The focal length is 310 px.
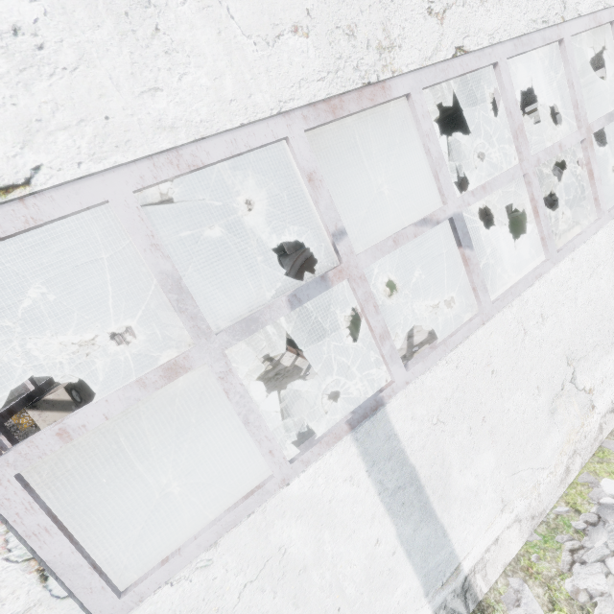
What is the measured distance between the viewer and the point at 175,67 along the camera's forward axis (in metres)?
1.94

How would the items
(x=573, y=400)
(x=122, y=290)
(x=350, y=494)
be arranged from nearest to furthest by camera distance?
1. (x=350, y=494)
2. (x=573, y=400)
3. (x=122, y=290)

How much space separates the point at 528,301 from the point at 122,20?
4.30 m

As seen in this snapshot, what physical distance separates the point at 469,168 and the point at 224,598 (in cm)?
1437

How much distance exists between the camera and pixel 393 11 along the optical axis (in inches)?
102

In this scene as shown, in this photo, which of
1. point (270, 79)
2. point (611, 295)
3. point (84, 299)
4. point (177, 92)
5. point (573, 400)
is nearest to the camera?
point (177, 92)

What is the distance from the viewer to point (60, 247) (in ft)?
30.2

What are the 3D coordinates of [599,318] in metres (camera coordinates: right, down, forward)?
(3.92, 0.15, 4.12)

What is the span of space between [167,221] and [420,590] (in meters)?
13.2

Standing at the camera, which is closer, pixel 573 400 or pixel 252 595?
pixel 252 595

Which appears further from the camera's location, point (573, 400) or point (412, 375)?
point (573, 400)

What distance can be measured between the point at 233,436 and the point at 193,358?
6.78 metres

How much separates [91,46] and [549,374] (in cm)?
515

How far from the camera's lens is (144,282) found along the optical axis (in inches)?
709

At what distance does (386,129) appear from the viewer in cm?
1580

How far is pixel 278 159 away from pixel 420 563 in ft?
38.5

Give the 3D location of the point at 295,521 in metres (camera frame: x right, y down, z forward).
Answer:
(-0.09, 1.69, 2.42)

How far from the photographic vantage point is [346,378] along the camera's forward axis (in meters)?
8.80

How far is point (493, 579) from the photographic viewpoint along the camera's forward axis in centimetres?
345

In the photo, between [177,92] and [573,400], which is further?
[573,400]

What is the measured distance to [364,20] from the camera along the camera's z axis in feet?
8.13

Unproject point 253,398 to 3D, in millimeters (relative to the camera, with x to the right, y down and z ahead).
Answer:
(-1790, 3080, 10320)

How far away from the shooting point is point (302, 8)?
7.43 feet
